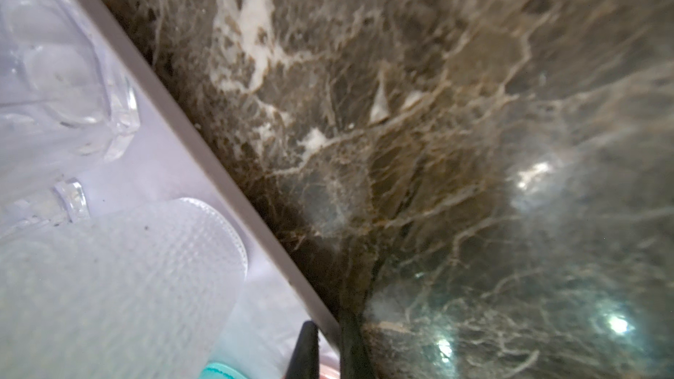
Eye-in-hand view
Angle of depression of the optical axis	59°
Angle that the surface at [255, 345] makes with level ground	1°
